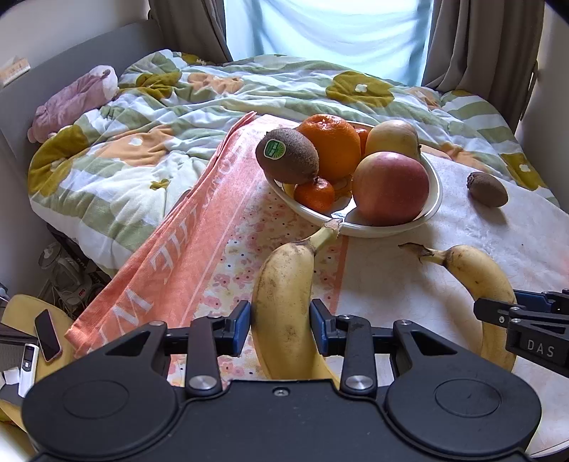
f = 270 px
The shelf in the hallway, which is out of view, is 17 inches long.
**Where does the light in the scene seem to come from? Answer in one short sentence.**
Daylight seems to come from the window at the back.

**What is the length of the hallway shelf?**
17 inches

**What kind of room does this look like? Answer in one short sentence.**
It looks like a bedroom, with a bed behind a table of fruit.

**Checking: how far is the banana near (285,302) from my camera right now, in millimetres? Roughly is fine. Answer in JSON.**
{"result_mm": 133}

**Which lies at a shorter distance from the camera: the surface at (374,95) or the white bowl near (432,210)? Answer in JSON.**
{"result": "white bowl near (432,210)"}

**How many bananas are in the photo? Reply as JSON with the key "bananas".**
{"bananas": 2}

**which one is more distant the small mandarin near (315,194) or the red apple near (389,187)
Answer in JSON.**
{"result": "small mandarin"}

